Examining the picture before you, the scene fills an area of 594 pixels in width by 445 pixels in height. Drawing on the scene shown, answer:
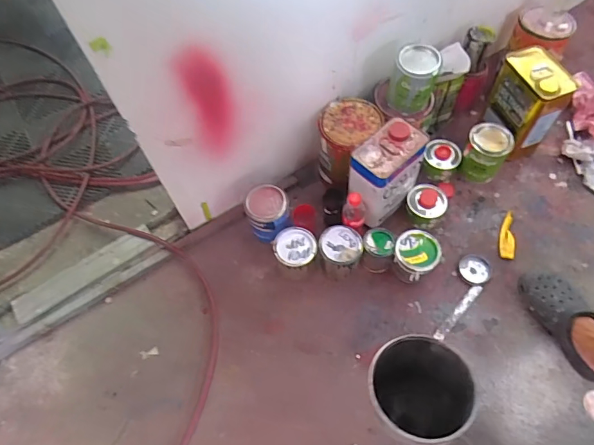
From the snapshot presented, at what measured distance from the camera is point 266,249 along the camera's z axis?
1155mm

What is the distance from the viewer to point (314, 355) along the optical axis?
3.340 feet

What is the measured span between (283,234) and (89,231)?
0.601 metres

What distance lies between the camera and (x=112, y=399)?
1002 mm

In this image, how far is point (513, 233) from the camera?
1.133 metres

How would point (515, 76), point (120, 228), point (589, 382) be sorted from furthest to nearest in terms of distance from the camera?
1. point (120, 228)
2. point (515, 76)
3. point (589, 382)

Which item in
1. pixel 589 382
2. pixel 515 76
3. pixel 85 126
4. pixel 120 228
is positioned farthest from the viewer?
pixel 85 126

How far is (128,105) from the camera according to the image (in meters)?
0.787

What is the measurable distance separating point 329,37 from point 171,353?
842 millimetres

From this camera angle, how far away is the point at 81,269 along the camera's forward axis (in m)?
1.150

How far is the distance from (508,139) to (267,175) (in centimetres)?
65.0

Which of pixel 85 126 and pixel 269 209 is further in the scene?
pixel 85 126

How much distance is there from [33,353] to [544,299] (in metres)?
1.233

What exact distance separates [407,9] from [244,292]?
800mm

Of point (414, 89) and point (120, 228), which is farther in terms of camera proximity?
point (120, 228)

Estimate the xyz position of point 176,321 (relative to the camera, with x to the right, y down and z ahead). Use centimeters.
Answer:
(-30.0, 24.7, 106.5)

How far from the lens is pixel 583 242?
1123 mm

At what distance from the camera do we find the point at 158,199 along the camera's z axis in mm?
1282

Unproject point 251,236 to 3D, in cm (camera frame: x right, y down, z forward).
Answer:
(-12.4, 3.8, 117.1)

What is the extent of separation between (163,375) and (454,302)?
0.729 m

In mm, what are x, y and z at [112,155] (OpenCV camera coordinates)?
(-588, -212, 1361)

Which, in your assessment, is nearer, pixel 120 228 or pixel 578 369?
pixel 578 369

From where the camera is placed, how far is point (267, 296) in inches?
42.62
